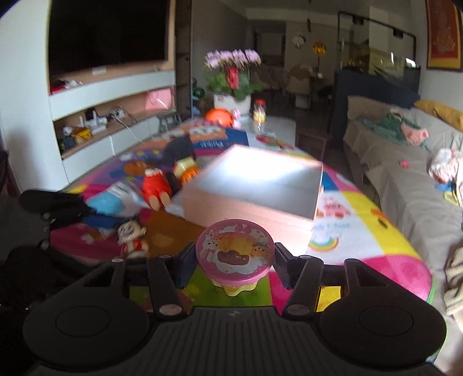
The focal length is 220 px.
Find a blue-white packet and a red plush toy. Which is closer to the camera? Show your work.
Blue-white packet: pixel (116, 200), depth ≈ 32.1 cm
Red plush toy: pixel (155, 188), depth ≈ 35.5 cm
Compare the depths: 32.1 < 35.5
Closer to the camera: blue-white packet
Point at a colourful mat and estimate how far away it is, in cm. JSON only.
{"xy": [362, 231], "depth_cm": 32.2}
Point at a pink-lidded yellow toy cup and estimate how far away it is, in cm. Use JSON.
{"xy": [234, 252], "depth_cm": 12.5}
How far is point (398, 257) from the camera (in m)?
0.27
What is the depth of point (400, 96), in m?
1.53
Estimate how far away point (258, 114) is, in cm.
135.5
